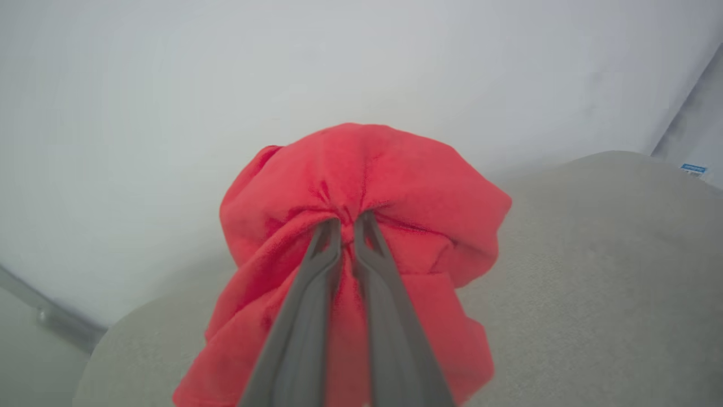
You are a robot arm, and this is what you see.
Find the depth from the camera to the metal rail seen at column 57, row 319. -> 44.8 cm
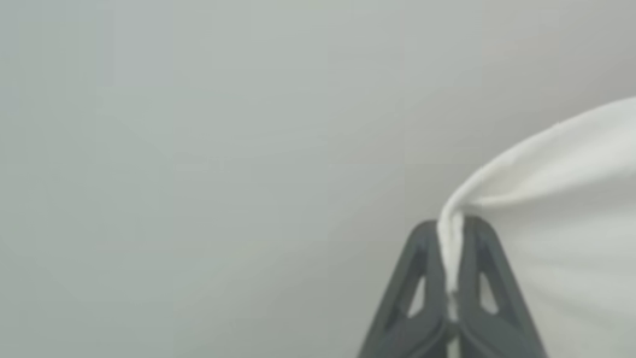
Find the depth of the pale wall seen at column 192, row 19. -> 46.6 cm
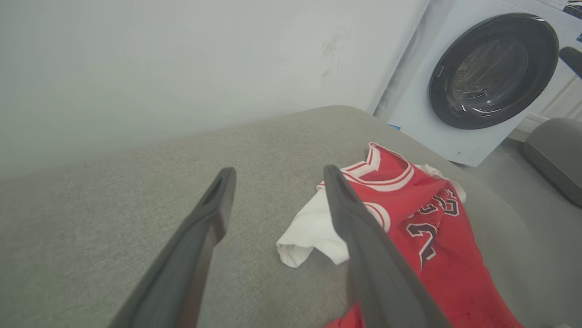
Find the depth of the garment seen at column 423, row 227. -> 28.0 cm
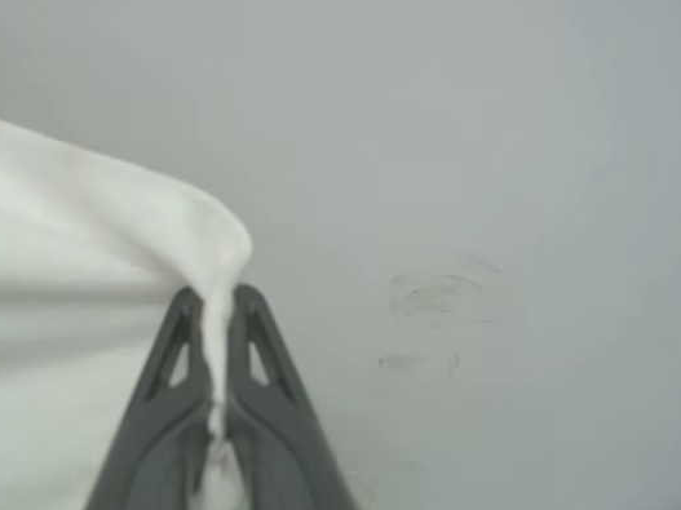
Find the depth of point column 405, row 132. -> 53.5 cm
